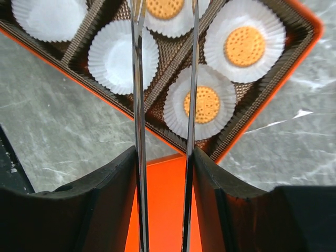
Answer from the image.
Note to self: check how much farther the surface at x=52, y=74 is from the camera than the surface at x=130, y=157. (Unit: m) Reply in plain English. Around 0.161 m deeper.
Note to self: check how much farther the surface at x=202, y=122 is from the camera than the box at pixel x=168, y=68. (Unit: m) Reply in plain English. Around 0.044 m deeper.
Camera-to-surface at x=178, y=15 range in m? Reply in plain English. Somewhere near 0.250 m.
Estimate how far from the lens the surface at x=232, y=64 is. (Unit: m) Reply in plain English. That's 0.263 m.
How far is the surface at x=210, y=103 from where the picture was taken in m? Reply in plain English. Close to 0.269 m.
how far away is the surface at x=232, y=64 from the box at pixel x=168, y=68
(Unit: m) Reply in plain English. 0.088 m
